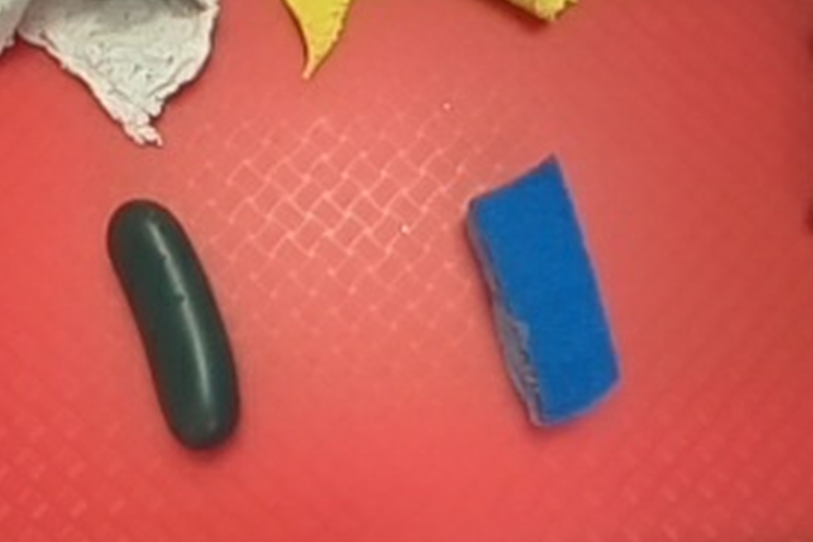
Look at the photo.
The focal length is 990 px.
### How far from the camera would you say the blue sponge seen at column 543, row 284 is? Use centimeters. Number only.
28

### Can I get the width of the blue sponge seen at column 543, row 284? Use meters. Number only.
0.03

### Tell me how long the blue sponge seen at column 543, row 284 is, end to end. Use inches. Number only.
3

